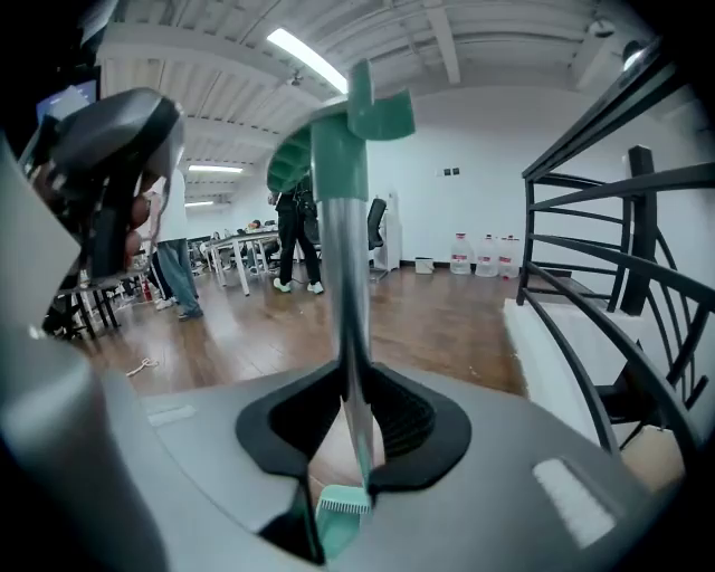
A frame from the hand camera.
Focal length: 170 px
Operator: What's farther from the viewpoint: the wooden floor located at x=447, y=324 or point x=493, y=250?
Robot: point x=493, y=250
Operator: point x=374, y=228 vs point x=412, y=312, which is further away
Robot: point x=374, y=228
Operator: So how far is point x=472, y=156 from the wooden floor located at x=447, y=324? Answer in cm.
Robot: approx. 219 cm
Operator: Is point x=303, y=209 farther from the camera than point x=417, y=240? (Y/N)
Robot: N
